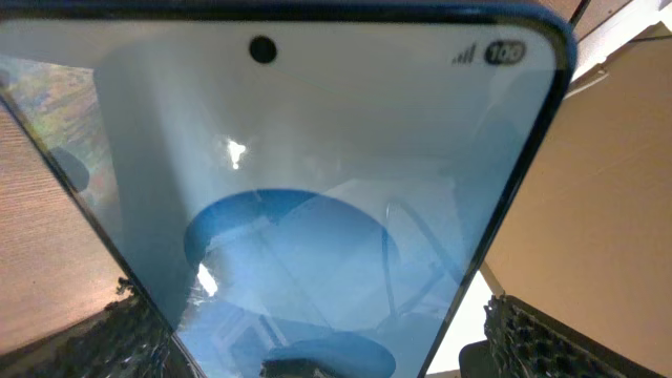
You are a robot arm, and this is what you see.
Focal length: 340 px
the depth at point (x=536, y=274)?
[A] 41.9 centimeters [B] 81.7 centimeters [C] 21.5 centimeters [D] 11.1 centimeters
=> [B] 81.7 centimeters
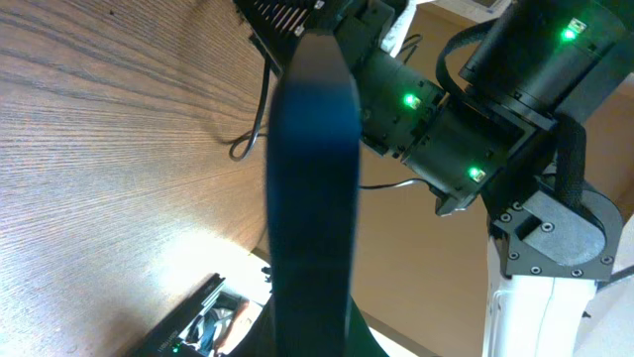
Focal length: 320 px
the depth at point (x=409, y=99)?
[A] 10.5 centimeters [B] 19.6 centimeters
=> [B] 19.6 centimeters
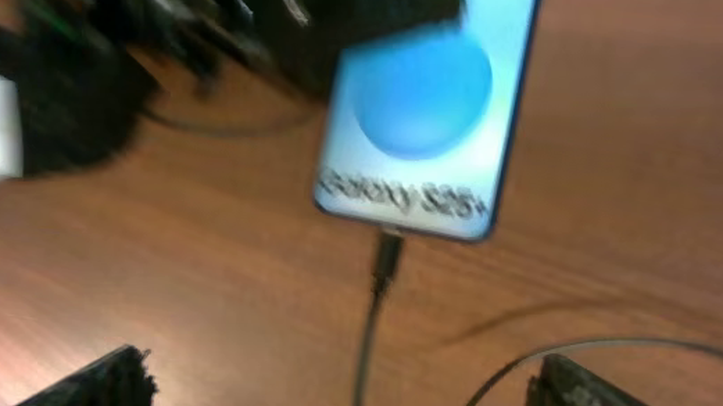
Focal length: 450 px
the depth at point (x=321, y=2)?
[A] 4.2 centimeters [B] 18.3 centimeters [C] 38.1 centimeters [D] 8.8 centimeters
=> [B] 18.3 centimeters
